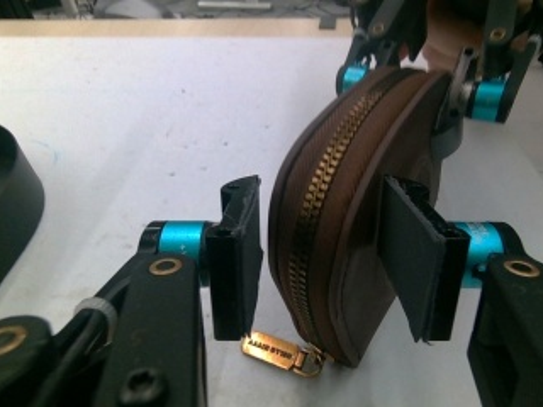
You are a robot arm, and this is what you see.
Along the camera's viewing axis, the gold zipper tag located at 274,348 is 14.4 centimetres out.
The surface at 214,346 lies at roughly 14.8 centimetres from the camera.
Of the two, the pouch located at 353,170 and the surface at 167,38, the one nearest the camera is the pouch located at 353,170.
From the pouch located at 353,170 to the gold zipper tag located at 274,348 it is 8.7 centimetres.
